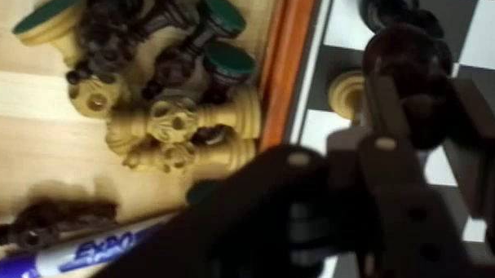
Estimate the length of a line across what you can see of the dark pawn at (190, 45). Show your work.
True size: about 6.8 cm
Edges: (142, 94), (232, 4)
Size in pixels = sqrt((232 - 142)^2 + (94 - 4)^2) = 127 px
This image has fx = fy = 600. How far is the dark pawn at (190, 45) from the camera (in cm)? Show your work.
Depth = focal length * true size / size in pixels = 600 * 6.8 / 127 = 32.1 cm
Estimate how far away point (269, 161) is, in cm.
11.7
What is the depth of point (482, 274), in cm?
8.8
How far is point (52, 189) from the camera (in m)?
0.343
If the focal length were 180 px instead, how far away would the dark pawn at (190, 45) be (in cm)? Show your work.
Depth = focal length * true size / size in pixels = 180 * 6.8 / 127 = 9.6 cm
